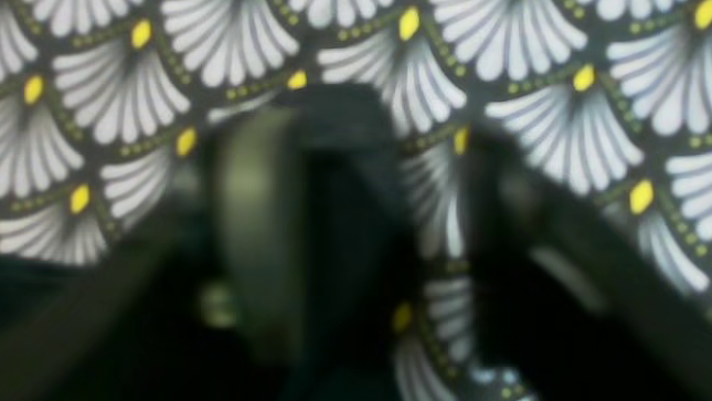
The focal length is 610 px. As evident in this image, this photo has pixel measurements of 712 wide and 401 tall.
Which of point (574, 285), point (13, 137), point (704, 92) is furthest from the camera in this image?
point (13, 137)

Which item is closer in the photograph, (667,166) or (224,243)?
(224,243)

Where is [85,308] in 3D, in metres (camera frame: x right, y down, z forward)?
(-0.031, 0.012, 0.071)

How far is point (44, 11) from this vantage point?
0.144m

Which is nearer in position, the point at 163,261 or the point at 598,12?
the point at 163,261

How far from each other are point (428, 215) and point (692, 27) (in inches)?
2.63

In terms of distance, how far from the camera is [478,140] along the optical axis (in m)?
0.127

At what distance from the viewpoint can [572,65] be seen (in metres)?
0.125

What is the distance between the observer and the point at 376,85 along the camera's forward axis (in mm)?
131

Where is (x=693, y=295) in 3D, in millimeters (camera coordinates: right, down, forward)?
(68, 19, 118)

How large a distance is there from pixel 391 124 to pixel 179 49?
5.1 centimetres

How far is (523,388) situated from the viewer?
0.402ft

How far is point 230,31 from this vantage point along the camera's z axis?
137 millimetres

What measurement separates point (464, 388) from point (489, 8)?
0.080m

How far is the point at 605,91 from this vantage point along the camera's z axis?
0.406ft

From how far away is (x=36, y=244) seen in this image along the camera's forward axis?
5.54 inches

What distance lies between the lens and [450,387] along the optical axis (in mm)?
125

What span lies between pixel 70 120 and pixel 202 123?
32mm

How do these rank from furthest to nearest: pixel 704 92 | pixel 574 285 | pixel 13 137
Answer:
pixel 13 137 > pixel 704 92 > pixel 574 285

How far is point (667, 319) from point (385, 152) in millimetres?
72

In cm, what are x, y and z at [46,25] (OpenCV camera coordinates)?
(-7.2, -4.1, 14.4)

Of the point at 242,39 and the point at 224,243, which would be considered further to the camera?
the point at 242,39
